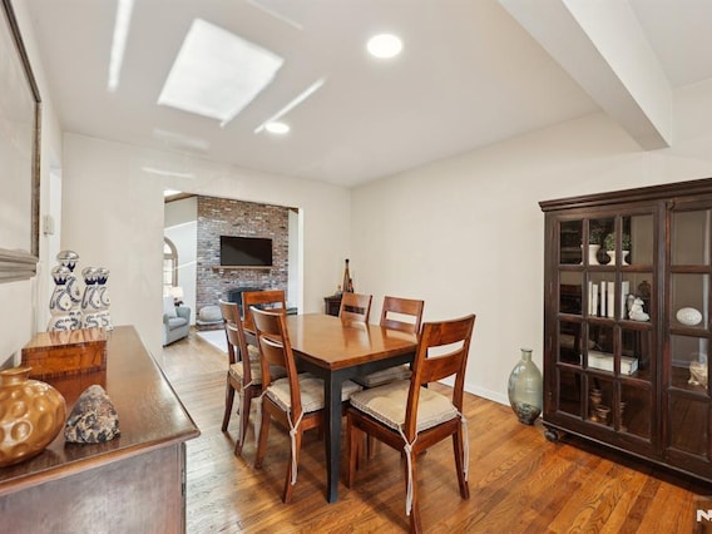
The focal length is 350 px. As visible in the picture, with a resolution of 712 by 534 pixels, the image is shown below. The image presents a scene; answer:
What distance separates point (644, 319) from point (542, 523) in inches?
50.7

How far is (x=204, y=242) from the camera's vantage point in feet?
26.0

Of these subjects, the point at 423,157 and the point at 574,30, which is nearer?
the point at 574,30

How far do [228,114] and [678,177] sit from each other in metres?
3.07

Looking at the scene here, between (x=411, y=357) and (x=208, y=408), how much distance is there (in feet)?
6.57

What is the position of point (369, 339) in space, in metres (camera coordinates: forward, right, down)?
(2.15, 0.09, 0.44)

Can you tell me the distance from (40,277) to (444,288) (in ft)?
10.0

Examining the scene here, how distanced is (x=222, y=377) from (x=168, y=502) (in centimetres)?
335

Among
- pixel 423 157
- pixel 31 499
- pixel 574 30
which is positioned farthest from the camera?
pixel 423 157

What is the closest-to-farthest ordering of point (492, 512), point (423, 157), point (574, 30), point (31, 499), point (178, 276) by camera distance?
point (31, 499), point (574, 30), point (492, 512), point (423, 157), point (178, 276)

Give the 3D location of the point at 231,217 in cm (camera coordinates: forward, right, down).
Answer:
(821, -287, -115)

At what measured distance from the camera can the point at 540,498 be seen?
180 cm

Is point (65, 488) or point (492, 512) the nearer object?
point (65, 488)

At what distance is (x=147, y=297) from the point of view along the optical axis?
135 inches

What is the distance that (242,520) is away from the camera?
5.51ft

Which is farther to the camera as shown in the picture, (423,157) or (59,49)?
(423,157)

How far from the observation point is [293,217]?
9.17 meters

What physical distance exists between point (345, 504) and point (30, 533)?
1428 mm

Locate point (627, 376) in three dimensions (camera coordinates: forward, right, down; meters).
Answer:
(2.05, 1.66, 0.67)

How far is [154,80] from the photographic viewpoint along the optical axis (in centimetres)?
216

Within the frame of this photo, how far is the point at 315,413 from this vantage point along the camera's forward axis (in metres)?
1.89

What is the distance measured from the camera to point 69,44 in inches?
72.8

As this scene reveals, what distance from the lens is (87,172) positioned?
123 inches
